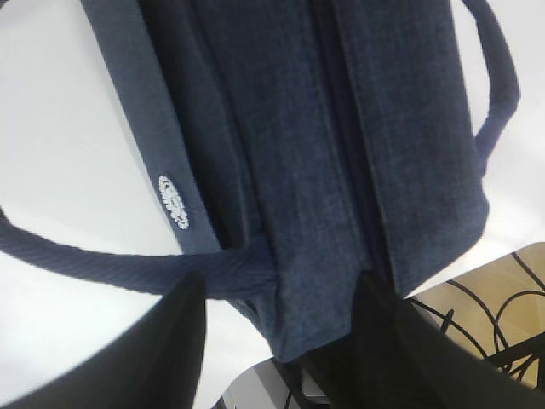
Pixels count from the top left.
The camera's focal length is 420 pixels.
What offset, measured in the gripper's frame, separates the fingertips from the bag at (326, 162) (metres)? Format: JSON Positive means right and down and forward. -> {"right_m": 0.015, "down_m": -0.034, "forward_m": 0.036}
